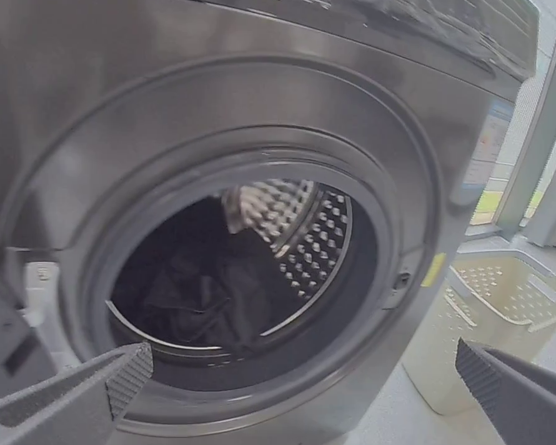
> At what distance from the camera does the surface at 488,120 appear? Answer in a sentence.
It's about 298 millimetres away.
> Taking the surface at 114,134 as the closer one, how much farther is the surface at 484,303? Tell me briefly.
Close to 388 millimetres.
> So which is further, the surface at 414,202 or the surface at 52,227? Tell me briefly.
The surface at 414,202, by depth.
